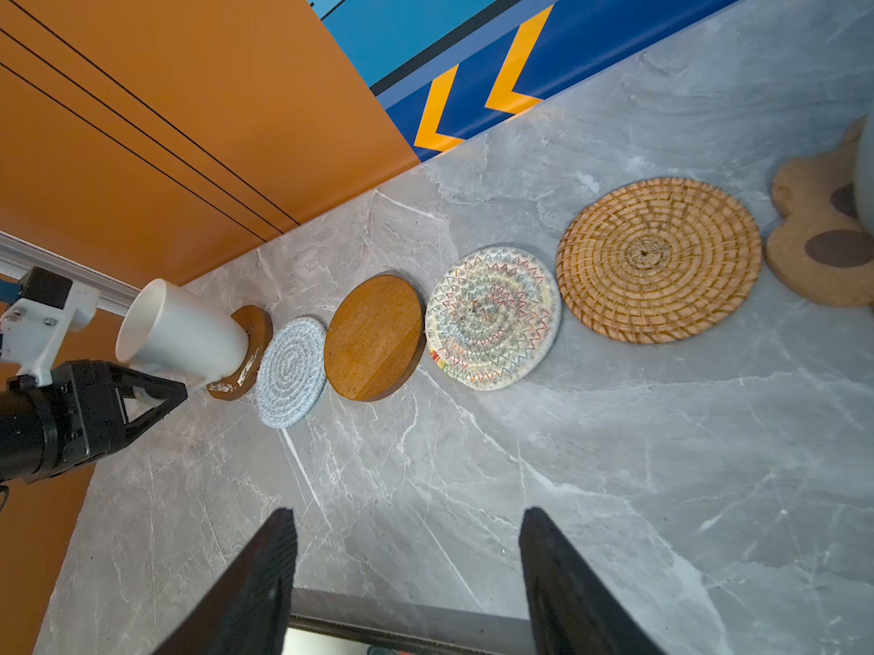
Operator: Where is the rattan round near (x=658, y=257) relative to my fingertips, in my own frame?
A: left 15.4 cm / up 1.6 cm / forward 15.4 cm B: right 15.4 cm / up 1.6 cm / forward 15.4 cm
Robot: B
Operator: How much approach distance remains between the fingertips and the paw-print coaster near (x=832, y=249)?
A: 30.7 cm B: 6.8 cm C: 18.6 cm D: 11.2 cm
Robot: D
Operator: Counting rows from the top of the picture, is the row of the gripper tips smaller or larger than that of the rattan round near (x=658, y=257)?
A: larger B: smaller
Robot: A
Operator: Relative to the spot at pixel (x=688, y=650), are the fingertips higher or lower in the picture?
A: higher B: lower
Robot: A
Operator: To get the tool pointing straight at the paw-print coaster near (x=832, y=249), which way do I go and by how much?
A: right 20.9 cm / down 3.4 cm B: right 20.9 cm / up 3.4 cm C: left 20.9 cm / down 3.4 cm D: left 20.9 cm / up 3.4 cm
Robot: B
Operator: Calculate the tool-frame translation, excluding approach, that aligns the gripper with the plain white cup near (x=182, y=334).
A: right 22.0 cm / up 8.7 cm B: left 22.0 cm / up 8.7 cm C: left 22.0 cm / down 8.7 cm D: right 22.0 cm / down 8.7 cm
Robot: C
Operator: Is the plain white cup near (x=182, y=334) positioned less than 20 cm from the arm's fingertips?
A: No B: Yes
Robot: A
